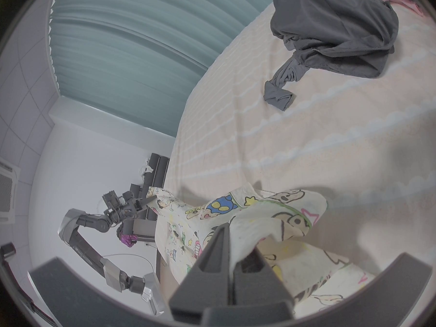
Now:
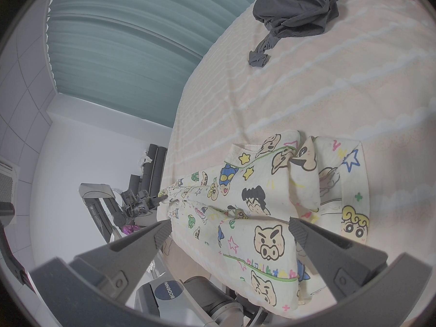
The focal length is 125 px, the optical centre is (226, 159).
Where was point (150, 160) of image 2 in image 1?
[151, 170]
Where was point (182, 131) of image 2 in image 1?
[182, 155]
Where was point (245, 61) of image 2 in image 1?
[258, 92]
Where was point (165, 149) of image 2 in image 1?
[167, 159]
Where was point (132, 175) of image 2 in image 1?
[132, 185]
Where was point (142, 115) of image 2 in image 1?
[145, 124]
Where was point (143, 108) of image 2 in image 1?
[146, 116]
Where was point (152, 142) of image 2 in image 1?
[154, 151]
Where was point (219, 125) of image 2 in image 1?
[222, 175]
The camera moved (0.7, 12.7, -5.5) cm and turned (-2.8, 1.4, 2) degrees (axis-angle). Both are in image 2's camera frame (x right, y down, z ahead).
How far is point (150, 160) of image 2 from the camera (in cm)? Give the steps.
Same point in image 1: (151, 170)
Lens distortion: too large to triangulate
Estimated depth ≈ 209.2 cm
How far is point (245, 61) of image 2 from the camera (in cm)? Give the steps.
Same point in image 1: (258, 92)
Lens distortion: too large to triangulate
Estimated depth ≈ 33.8 cm
